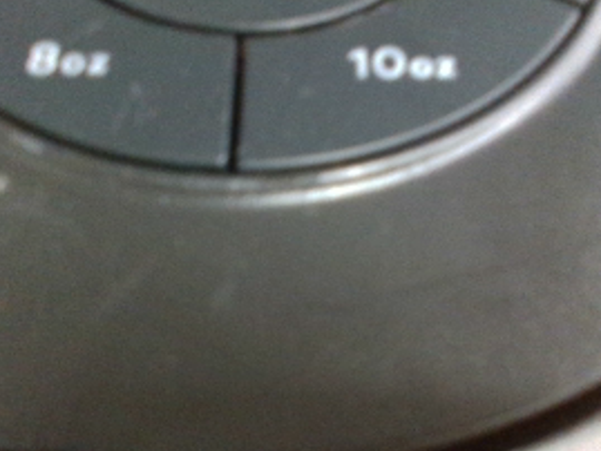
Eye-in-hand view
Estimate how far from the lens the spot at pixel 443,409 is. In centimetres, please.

4.6 cm.

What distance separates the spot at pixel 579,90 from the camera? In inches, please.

2.3 in.

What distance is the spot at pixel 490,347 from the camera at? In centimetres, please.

4.8 cm.

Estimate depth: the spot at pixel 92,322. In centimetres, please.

4.9 cm.

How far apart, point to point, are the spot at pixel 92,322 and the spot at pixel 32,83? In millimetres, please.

21 mm.

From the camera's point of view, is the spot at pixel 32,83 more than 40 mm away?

Yes.

